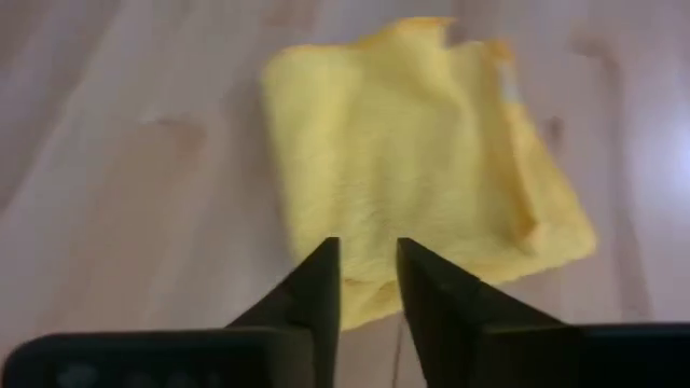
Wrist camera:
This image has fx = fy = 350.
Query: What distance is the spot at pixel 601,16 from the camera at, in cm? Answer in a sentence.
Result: Relative to the camera, the spot at pixel 601,16 sits at a depth of 26.5 cm.
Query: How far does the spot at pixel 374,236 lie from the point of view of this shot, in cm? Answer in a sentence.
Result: The photo places the spot at pixel 374,236 at a depth of 18.3 cm.
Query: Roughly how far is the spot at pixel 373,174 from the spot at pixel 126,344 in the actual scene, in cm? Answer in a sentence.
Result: The spot at pixel 373,174 and the spot at pixel 126,344 are 16.8 cm apart.
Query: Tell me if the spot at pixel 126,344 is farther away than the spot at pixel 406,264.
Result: nope
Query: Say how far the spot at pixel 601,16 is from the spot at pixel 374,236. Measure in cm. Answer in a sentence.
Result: The 3D distance between the spot at pixel 601,16 and the spot at pixel 374,236 comes to 25.4 cm.
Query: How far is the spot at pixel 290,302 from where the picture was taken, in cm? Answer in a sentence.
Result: From the lens, the spot at pixel 290,302 is about 6.5 cm away.
